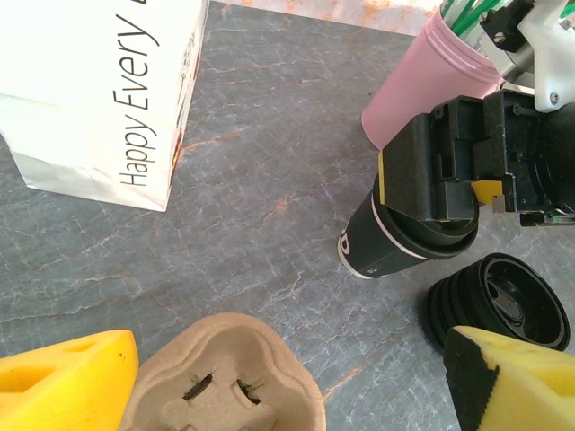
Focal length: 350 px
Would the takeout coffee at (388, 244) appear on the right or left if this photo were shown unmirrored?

Right.

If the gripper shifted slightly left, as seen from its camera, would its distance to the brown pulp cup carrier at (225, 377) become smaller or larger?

Smaller.

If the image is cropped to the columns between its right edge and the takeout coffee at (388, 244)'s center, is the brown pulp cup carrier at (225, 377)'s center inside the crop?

No.

